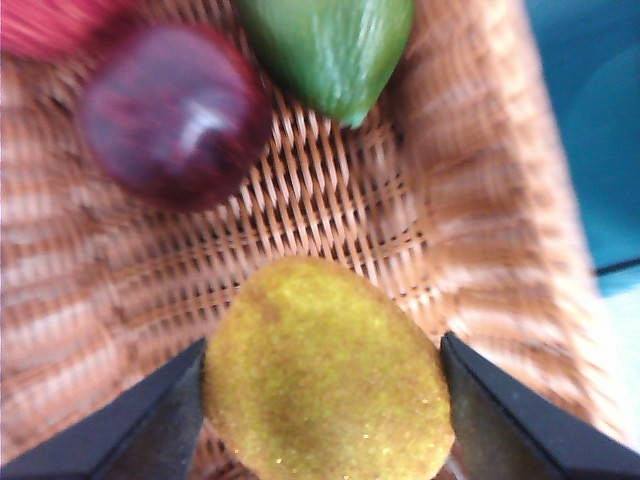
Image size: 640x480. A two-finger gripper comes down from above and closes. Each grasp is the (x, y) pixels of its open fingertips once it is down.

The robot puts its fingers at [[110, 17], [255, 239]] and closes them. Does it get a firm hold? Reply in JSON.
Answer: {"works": true}

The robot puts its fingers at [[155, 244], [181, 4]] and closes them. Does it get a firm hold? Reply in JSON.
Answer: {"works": true}

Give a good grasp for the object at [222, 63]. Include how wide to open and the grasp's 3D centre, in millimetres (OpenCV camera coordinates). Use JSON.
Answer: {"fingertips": [[78, 76], [286, 170]], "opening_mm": 77, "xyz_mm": [-49, -40, 157]}

